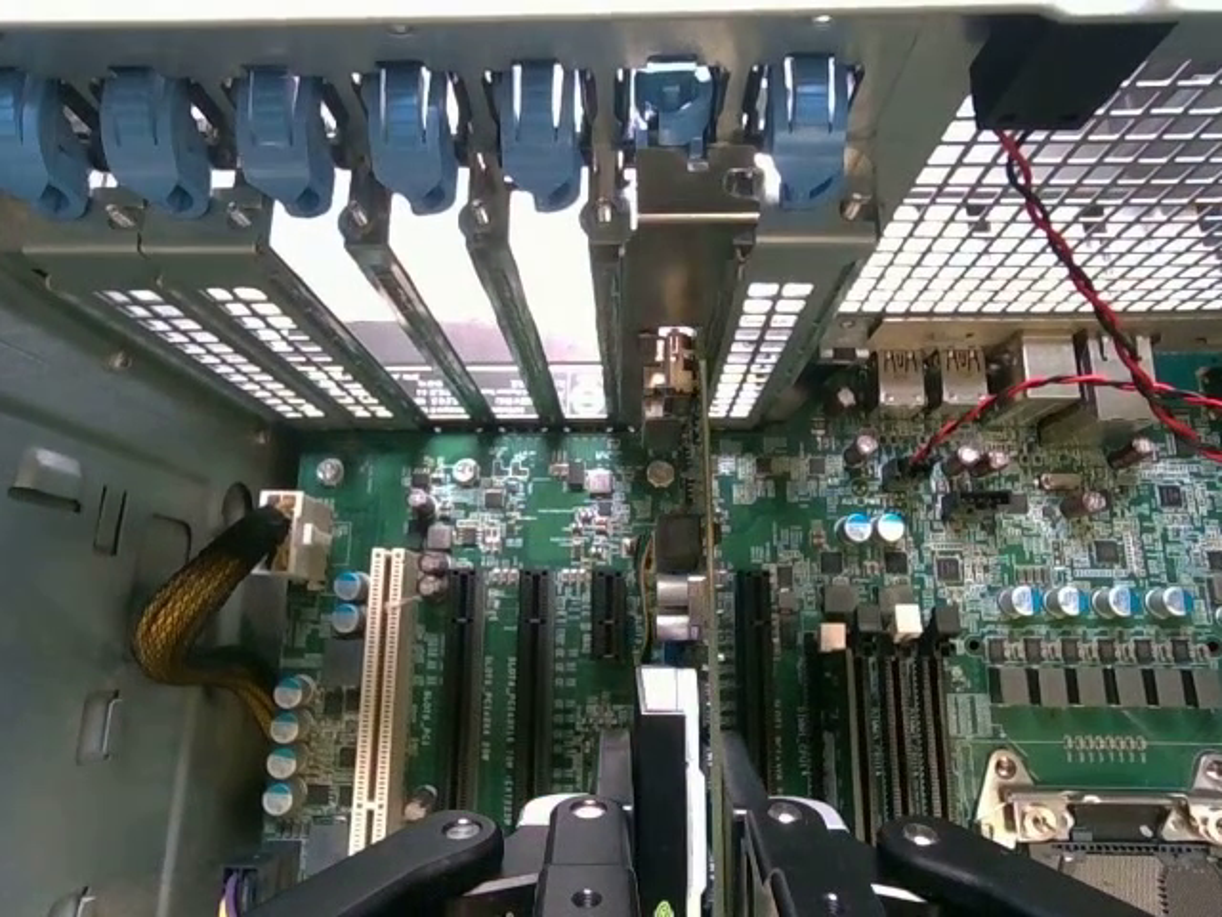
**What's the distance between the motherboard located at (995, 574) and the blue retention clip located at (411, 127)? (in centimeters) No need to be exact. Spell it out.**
Nineteen centimetres.

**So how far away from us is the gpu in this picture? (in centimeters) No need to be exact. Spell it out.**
Fifteen centimetres.

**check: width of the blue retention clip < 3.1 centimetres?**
Yes.

